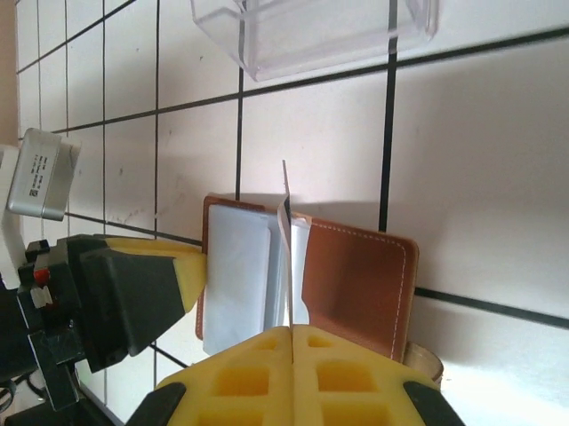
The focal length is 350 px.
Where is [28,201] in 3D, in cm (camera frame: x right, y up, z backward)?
(-12.2, 0.7, -16.5)

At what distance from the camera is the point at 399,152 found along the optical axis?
0.157m

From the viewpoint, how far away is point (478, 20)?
0.135 m

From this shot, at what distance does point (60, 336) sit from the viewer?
0.522 ft

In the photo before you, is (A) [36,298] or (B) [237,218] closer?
(A) [36,298]

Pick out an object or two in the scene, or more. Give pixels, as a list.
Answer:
- thin pale credit card (286, 231)

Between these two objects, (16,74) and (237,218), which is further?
(16,74)

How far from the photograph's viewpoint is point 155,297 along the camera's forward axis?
19.6cm

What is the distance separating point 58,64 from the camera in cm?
42.4

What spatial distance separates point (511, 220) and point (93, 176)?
1.233ft

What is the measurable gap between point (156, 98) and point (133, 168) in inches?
2.67

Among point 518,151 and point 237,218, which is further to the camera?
point 237,218

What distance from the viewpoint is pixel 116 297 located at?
18.6cm

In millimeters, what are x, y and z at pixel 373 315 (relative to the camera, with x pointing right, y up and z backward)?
(39, -43, -152)

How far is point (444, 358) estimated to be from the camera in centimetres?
14.8

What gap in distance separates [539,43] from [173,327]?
11.17 inches

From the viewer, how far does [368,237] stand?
153 millimetres

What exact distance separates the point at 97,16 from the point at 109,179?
16.5 cm
